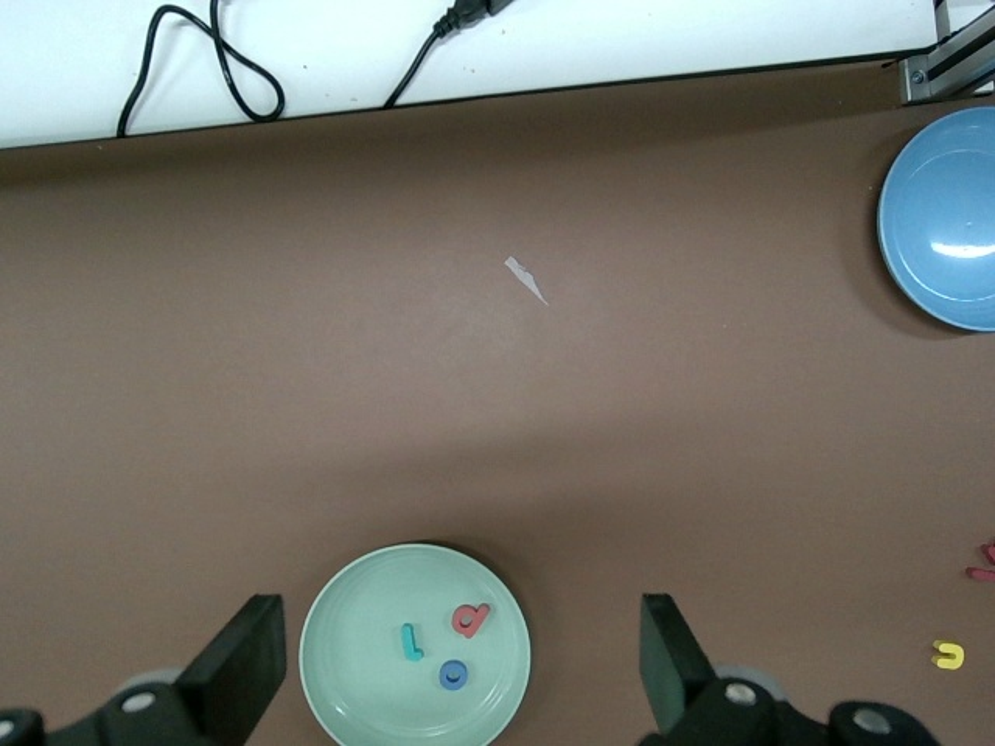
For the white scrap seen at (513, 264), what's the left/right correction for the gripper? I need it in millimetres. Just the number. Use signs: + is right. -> +20
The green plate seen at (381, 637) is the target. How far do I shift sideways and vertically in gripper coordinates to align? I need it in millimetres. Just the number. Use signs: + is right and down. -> [-97, +198]
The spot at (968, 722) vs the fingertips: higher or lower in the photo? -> lower
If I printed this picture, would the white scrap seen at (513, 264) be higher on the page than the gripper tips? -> yes
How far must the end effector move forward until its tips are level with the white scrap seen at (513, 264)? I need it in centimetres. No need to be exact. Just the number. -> 39
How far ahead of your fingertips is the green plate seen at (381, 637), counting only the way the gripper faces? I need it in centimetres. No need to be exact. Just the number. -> 35
